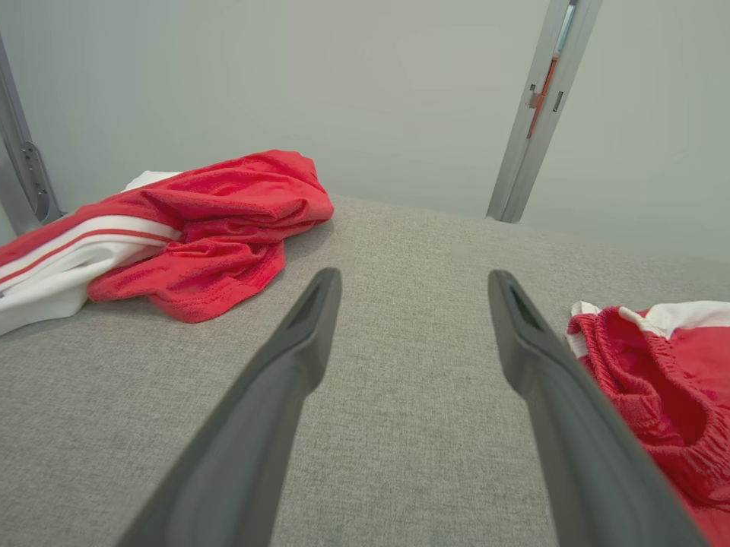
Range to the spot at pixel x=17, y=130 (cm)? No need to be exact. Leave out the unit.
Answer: 77
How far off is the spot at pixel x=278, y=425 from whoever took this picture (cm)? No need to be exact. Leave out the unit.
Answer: 7
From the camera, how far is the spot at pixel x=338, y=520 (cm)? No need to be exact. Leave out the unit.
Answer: 17
